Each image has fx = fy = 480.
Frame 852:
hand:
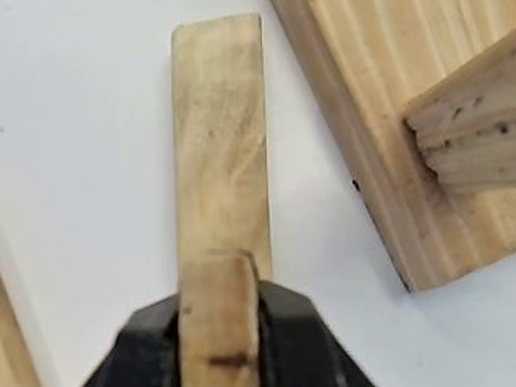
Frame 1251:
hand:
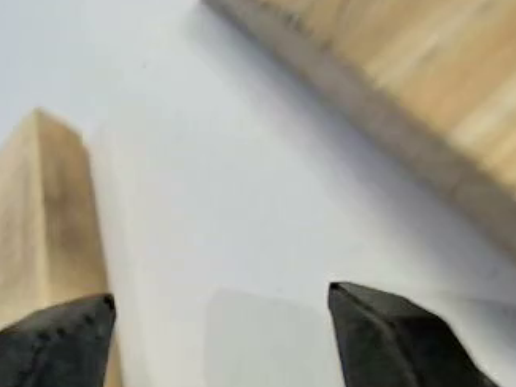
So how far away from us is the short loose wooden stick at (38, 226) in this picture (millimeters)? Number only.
134

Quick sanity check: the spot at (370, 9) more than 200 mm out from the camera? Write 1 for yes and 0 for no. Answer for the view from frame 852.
0

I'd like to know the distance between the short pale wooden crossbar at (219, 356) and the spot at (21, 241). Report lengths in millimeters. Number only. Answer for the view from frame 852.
129

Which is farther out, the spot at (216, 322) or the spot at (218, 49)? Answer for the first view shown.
spot at (218, 49)

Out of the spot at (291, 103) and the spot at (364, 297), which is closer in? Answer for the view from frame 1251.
spot at (364, 297)

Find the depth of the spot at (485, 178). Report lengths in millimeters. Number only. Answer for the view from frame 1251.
89

